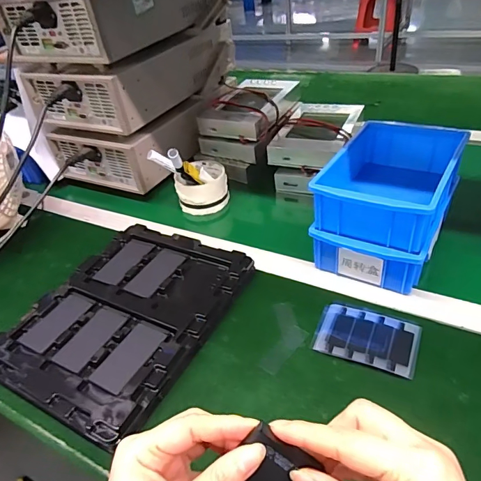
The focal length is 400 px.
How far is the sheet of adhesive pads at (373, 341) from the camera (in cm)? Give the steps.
Edge pixels: (318, 324), (417, 354)
Physical size ~ 11.1 cm
Apparent size = sqrt((417 - 318)**2 + (354 - 324)**2) = 103 px
Distance from the camera = focal length * physical size / apparent size = 400 * 11.1 / 103 = 43.1 cm
